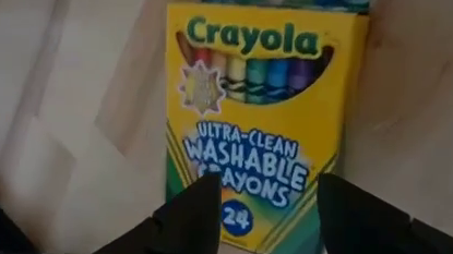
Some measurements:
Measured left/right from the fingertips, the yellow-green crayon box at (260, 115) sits 0.3 cm to the left.
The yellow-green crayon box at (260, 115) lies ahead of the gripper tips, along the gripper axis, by 2.7 cm.
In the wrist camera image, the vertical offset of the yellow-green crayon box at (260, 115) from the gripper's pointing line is 1.6 cm up.
